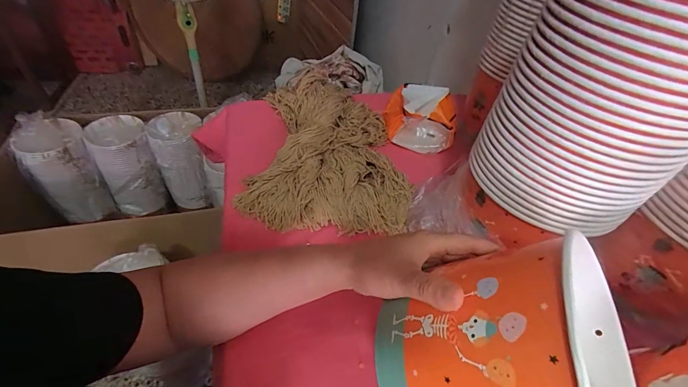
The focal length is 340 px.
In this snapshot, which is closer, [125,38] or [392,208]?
[392,208]

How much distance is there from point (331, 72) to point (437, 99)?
651 millimetres

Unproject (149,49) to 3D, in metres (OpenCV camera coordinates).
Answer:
(-1.197, -0.888, 2.066)

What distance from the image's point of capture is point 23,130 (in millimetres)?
931

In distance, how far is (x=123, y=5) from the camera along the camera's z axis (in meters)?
1.836

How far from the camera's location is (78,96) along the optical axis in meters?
2.040

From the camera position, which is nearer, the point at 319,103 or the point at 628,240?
the point at 628,240

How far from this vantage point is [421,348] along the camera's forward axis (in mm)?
222

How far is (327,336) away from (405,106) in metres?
0.415

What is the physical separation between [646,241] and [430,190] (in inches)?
9.35

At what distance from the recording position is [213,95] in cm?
218.6

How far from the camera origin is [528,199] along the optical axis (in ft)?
1.183

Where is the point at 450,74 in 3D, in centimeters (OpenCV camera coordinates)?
(34.6, -38.6, 109.5)

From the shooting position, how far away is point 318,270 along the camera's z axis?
0.284 m

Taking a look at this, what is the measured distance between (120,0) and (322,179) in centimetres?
204.4

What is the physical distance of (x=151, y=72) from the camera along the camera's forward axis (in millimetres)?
2159

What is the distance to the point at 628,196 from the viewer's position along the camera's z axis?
12.55 inches

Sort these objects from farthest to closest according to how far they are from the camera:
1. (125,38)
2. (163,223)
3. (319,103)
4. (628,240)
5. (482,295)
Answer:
(125,38), (163,223), (319,103), (628,240), (482,295)

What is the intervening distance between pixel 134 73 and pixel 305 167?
2.275 meters

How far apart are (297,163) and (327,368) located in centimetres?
26.2

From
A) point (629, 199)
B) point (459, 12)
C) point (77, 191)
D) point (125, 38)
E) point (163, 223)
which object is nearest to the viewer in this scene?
point (629, 199)

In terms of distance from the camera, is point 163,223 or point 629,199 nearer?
point 629,199

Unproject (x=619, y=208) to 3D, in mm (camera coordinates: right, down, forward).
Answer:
(267, 15, 325)
